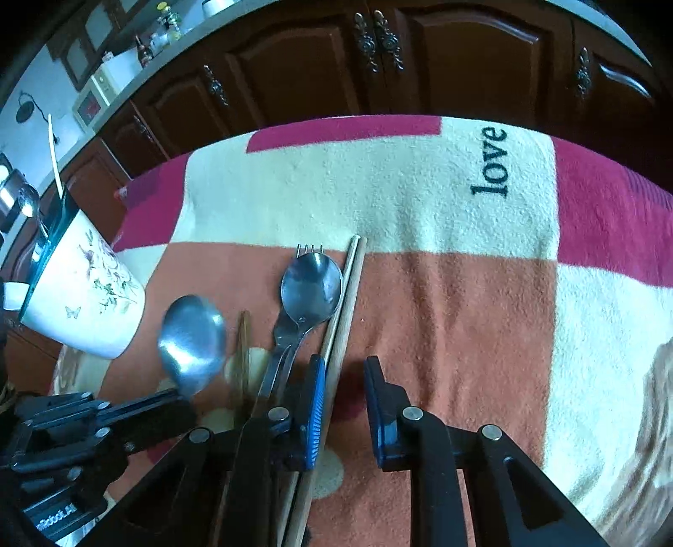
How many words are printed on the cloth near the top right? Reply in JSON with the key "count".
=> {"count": 1}
Say the depth of pixel (233, 102). In cm, please. Digits only.
=> 50.0
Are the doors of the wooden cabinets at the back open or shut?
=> The cabinet doors are shut.
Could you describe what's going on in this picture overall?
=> A robot gripper with dark jaws reaches over a surface covered by a soft, colour-blocked cloth, where some eating utensils are laid out. A decorated white cup holding more utensils is off to the left. Dark wooden kitchen cabinets and a counter are in the background.
